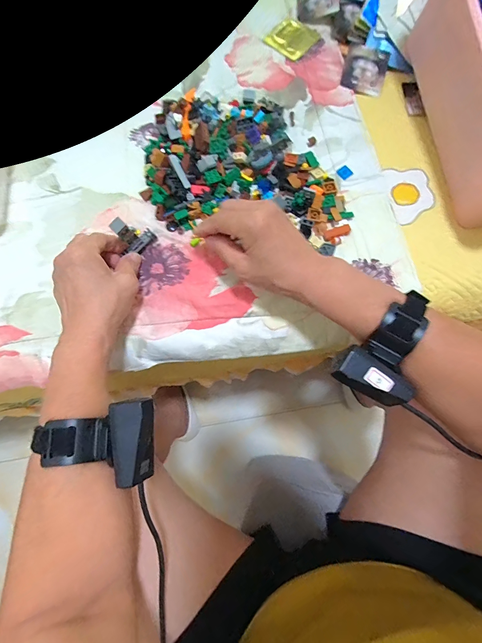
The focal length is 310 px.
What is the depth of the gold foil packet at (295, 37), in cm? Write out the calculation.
Edge pixels: (278, 53), (306, 24)
Physical size ≈ 5.9 cm
Size in the image = √((306 − 278)² + (53 − 24)²) = 40 px
Distance from the camera = focal length × physical size ÷ size in the image = 310 × 5.9 ÷ 40 = 45.7 cm
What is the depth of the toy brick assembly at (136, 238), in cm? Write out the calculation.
Edge pixels: (109, 224), (154, 242)
Physical size ≈ 5.5 cm
Size in the image = √((154 − 109)² + (242 − 224)²) = 48 px
Distance from the camera = focal length × physical size ÷ size in the image = 310 × 5.5 ÷ 48 = 35.5 cm
